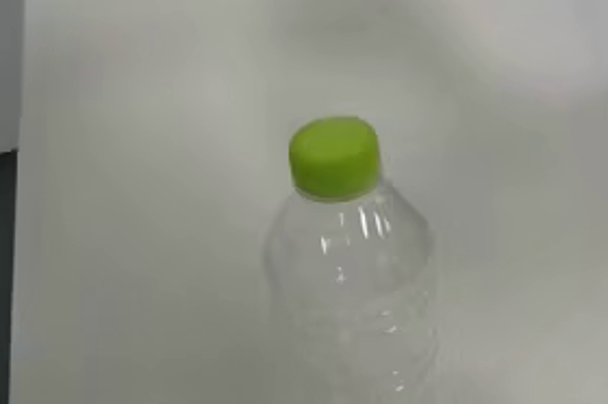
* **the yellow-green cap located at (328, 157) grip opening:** 3.0 centimeters.
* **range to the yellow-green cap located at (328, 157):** 28.2 centimeters.
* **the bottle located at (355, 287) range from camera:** 30.1 centimeters.
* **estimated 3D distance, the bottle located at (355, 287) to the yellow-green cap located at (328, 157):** 4.7 centimeters.
